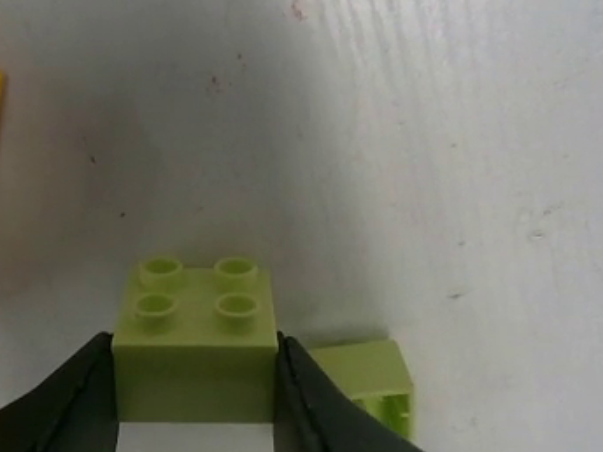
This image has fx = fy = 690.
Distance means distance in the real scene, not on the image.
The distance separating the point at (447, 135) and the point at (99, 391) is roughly 9.0 centimetres.
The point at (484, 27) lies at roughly 14.4 centimetres from the camera.
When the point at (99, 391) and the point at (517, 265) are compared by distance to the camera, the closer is the point at (99, 391).
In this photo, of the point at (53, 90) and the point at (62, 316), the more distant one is the point at (62, 316).
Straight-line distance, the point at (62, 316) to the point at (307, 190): 6.7 centimetres.
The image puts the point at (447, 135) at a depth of 15.4 centimetres.
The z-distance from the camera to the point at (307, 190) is 15.5 centimetres.
